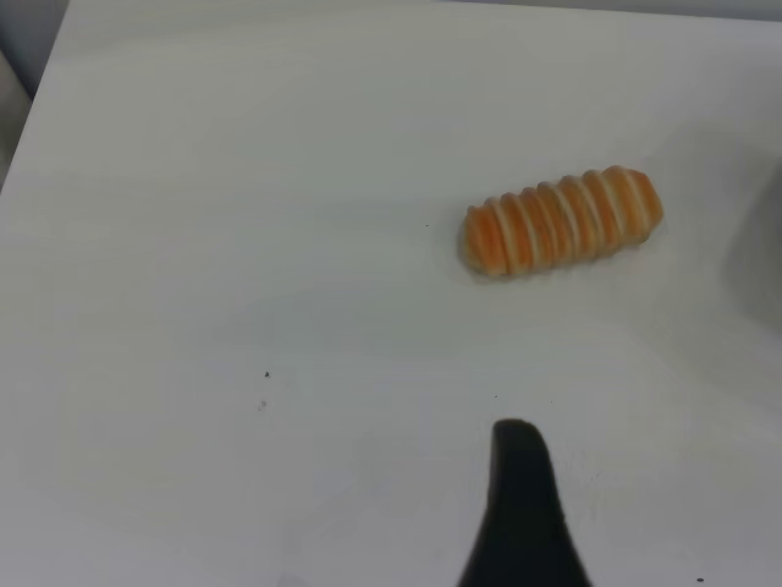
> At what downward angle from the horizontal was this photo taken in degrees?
roughly 62°
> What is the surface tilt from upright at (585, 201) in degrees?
roughly 88°
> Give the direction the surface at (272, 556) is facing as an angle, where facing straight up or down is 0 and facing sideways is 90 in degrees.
roughly 0°
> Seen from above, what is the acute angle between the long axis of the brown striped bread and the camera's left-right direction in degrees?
roughly 18°
